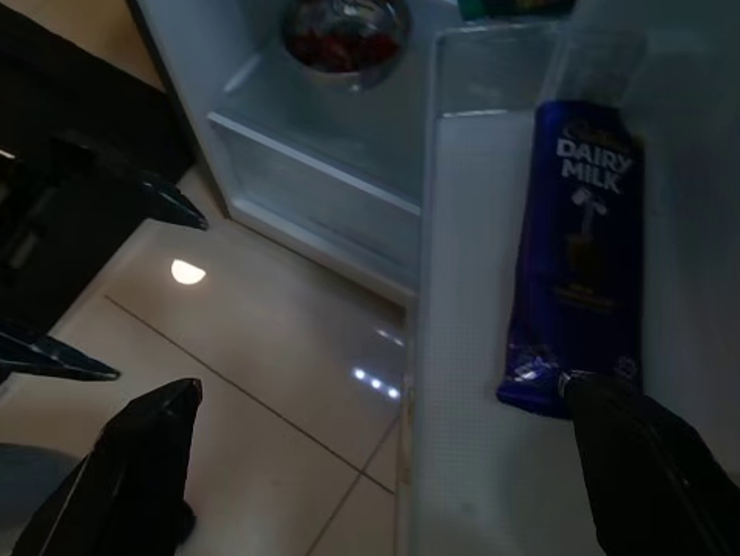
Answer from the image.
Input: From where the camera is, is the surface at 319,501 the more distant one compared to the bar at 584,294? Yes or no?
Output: yes
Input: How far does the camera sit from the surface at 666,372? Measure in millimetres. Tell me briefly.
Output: The depth of the surface at 666,372 is 274 mm.
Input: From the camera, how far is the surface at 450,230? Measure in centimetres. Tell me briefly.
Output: Looking through the camera, the surface at 450,230 is about 31.8 cm away.
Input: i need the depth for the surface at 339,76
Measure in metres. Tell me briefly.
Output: The surface at 339,76 lies at roughly 0.729 m from the camera.
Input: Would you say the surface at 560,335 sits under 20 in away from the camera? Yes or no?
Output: yes
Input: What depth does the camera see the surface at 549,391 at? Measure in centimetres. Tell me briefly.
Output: The surface at 549,391 lies at roughly 25.8 cm from the camera.
